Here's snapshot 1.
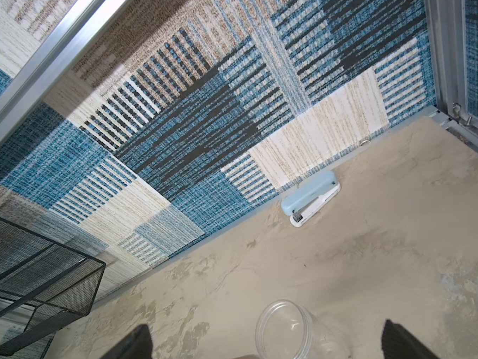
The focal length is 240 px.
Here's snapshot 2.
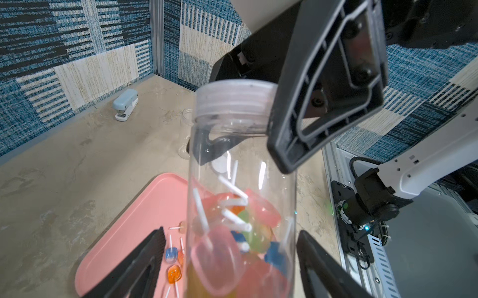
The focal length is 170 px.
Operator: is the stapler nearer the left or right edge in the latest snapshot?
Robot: Left
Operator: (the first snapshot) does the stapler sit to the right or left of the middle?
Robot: Right
